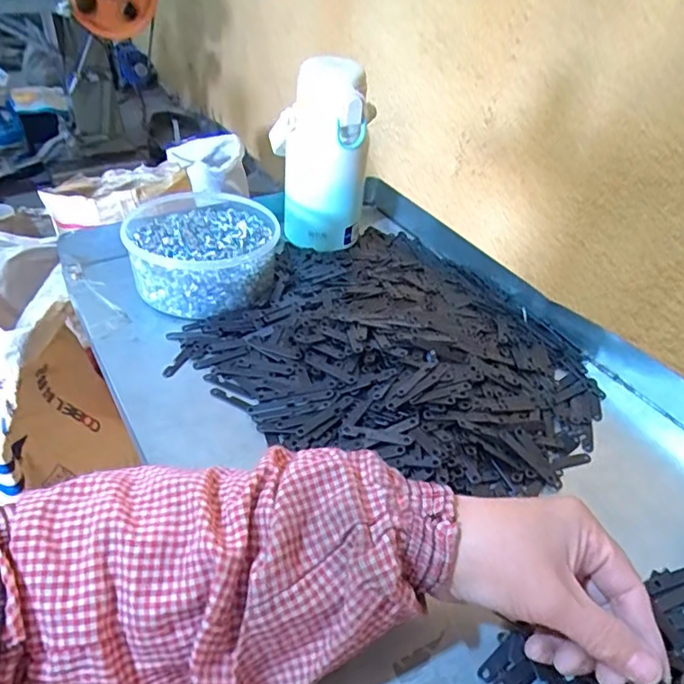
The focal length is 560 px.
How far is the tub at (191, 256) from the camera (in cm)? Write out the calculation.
Edge pixels: (120, 238), (280, 238)
True size ≈ 16.7 cm
Apparent size = 280 − 120 = 160 px
Depth = focal length × true size ÷ apparent size = 560 × 16.7 ÷ 160 = 58.5 cm
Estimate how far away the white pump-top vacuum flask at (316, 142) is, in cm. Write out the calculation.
Edge pixels: (335, 56), (306, 249)
True size ≈ 21.6 cm
Apparent size = √((335 − 306)² + (249 − 56)²) = 195 px
Depth = focal length × true size ÷ apparent size = 560 × 21.6 ÷ 195 = 62.0 cm
